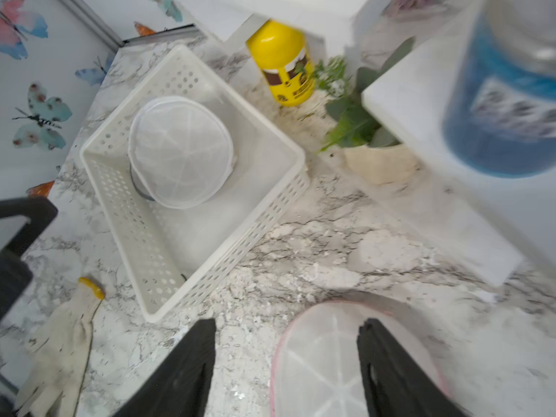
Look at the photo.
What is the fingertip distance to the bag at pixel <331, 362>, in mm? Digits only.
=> 147
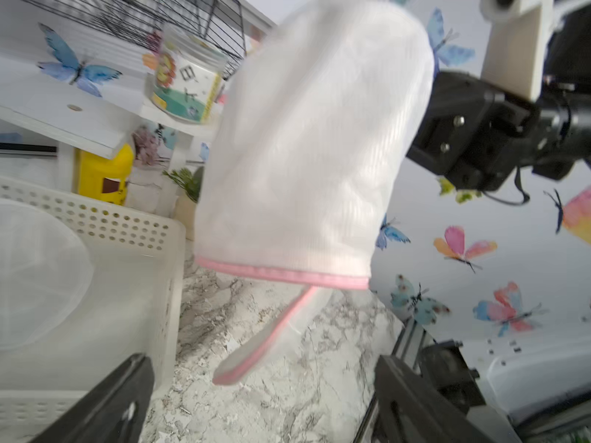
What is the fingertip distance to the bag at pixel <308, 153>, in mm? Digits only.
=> 97
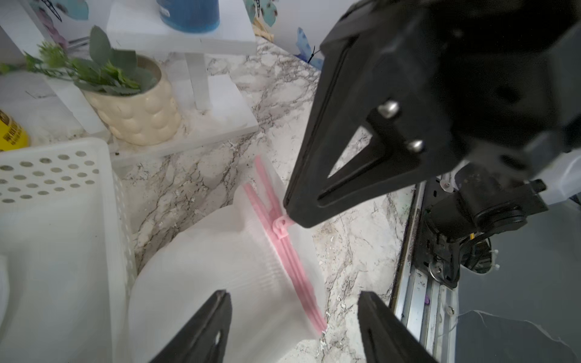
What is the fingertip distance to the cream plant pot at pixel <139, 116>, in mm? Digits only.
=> 295
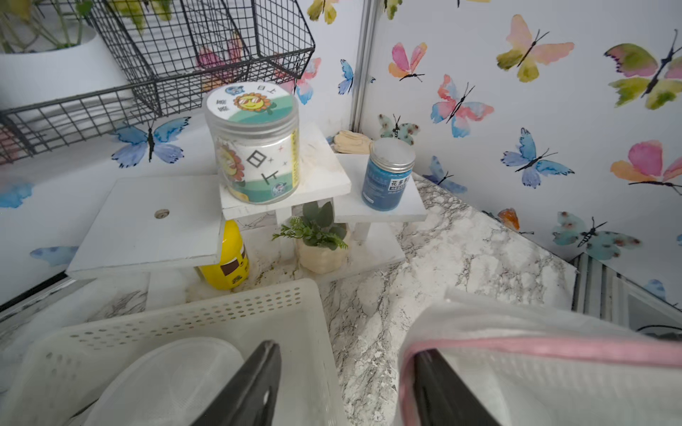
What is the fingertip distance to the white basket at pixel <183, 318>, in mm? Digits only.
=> 328
